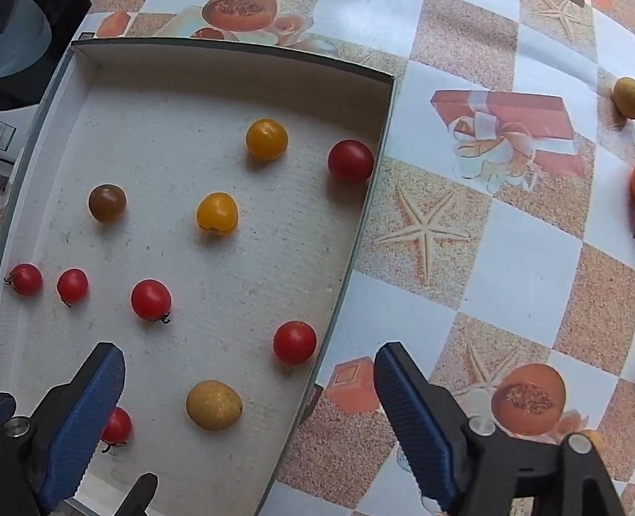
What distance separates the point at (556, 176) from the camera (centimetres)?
Its depth is about 19.0 centimetres.

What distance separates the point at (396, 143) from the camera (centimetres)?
Its depth is about 20.0 centimetres.

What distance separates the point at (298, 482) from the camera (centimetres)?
Its depth is about 19.2 centimetres.

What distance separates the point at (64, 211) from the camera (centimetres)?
Its depth is about 21.2 centimetres.

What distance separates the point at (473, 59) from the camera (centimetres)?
Its depth is about 19.8 centimetres.

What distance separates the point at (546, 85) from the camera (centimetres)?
Its depth is about 19.2 centimetres.

